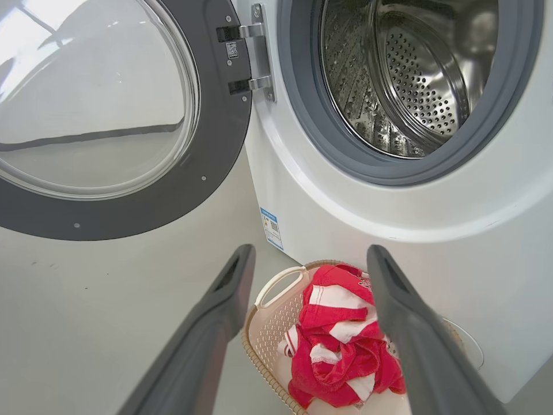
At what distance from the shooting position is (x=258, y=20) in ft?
1.516

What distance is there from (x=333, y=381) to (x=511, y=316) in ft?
0.820

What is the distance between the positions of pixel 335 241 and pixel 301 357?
0.698ft

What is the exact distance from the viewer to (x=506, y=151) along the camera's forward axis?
0.265m

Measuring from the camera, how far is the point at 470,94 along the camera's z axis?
56.9cm

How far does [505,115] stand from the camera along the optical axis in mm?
255

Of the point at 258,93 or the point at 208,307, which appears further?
the point at 258,93

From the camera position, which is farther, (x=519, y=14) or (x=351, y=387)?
(x=351, y=387)

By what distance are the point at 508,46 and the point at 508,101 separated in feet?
0.155

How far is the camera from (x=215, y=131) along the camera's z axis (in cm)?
49.6

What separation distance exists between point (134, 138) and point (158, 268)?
1.567 feet

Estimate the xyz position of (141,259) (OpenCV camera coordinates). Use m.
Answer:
(-0.399, 0.157, 0.861)

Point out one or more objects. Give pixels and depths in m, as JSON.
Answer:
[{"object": "cream basket", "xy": [268, 322], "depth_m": 0.479}, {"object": "washing machine", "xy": [538, 202], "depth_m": 0.242}]

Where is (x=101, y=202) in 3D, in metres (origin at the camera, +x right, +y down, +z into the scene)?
(-0.270, -0.007, 0.458)

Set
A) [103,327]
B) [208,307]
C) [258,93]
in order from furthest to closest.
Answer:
[103,327] → [258,93] → [208,307]

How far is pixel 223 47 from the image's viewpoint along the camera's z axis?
453mm

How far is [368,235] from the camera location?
0.445 m

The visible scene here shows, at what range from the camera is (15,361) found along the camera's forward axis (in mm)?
623
